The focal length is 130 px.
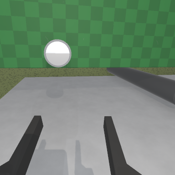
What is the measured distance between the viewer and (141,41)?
1.355 ft

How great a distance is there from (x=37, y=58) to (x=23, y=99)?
11.79 inches

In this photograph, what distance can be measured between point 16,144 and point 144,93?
0.657 metres

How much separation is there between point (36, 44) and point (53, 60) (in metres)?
0.147

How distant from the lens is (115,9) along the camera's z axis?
1.204 ft

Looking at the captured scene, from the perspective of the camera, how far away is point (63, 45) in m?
0.239

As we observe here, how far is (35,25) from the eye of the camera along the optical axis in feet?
1.096

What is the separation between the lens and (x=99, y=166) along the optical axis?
10.41 inches

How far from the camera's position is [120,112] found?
49.3 cm

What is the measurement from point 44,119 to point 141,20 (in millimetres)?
439

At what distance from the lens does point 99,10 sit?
1.177ft

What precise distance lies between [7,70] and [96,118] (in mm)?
863

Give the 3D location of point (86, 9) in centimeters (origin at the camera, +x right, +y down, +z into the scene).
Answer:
(-0.4, -21.4, 35.1)

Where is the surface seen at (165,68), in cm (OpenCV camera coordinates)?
(73.4, -18.0, 125.2)

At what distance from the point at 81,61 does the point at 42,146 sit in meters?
0.257

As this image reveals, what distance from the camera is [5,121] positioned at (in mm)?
399

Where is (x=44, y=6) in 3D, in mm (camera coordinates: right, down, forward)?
(-113, -212, 326)

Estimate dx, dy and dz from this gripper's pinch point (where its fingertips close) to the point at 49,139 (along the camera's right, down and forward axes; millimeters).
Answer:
(-87, 108, 224)

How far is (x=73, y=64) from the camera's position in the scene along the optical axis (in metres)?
0.388
